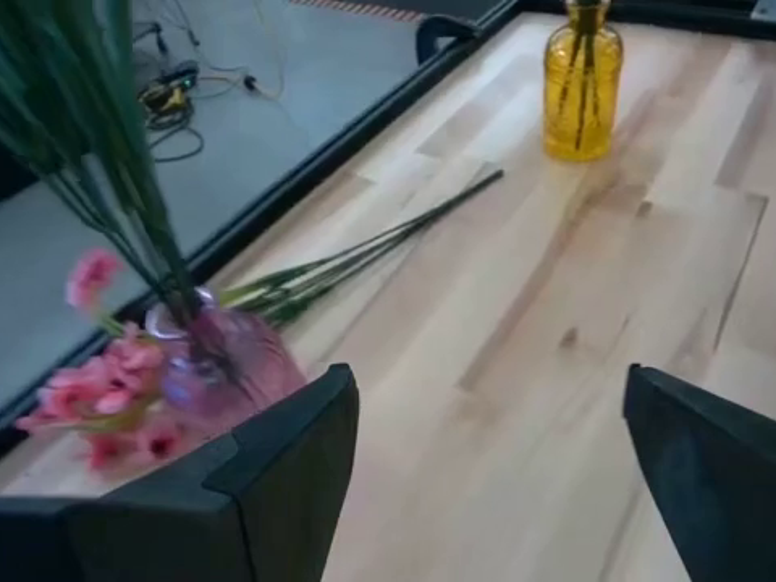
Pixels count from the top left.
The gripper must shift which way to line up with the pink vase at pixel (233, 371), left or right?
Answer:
Left
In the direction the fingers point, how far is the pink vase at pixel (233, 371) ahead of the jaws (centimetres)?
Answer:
11.8 centimetres
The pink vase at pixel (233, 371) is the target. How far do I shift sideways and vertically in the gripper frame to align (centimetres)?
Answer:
10.9 centimetres to the left, then 6.0 centimetres down
